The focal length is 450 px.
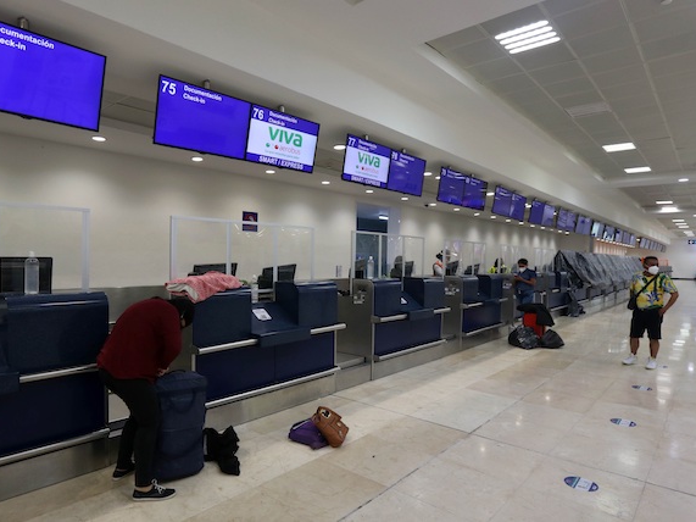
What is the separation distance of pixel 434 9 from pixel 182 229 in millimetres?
5725

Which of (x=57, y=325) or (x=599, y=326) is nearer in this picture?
(x=57, y=325)

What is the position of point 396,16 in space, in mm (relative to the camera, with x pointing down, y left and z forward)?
(-2324, -455, 4321)

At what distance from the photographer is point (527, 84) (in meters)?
6.29

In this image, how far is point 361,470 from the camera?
328 cm

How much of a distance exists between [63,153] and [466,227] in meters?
13.5

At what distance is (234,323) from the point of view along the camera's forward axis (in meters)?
3.94

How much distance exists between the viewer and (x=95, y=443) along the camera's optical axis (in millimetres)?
3095

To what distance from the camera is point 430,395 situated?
515 centimetres

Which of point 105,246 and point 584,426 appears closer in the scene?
point 584,426

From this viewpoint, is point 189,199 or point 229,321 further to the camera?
point 189,199

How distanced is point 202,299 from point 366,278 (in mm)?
2694

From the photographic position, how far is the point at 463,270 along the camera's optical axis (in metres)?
9.02

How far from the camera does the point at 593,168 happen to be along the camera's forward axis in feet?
38.6

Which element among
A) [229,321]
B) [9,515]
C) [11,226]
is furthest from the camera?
[11,226]

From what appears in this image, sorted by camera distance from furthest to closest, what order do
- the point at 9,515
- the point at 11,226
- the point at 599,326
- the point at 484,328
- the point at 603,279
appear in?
the point at 603,279
the point at 599,326
the point at 484,328
the point at 11,226
the point at 9,515

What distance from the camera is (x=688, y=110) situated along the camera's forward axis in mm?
7403

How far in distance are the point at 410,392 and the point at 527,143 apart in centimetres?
604

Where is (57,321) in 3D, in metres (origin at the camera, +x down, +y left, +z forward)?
(0.41, 1.95, 2.89)

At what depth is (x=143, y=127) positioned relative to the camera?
679 centimetres

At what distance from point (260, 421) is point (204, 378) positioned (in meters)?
1.19

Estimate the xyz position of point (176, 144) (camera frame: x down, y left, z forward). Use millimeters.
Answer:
(-1035, 1532, 3902)

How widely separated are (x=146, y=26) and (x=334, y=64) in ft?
7.35
